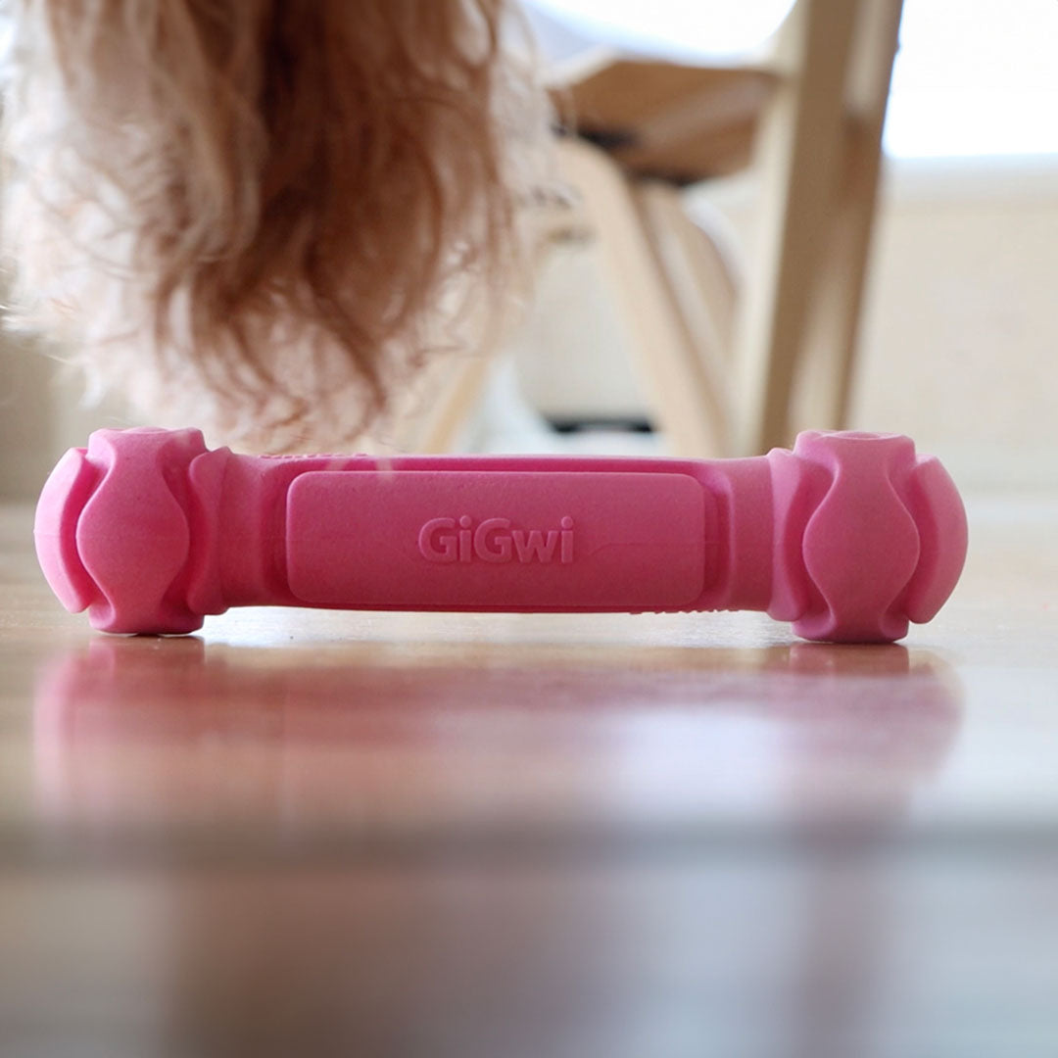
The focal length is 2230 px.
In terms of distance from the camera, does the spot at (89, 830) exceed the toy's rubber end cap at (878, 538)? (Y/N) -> N.
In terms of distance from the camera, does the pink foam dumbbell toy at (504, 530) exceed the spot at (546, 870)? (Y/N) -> Y.
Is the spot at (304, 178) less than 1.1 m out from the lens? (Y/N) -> Y.
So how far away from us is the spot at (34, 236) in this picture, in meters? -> Roughly 0.507 m.
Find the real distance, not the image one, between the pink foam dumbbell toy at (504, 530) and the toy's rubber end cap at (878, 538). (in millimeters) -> Roughly 75 mm.
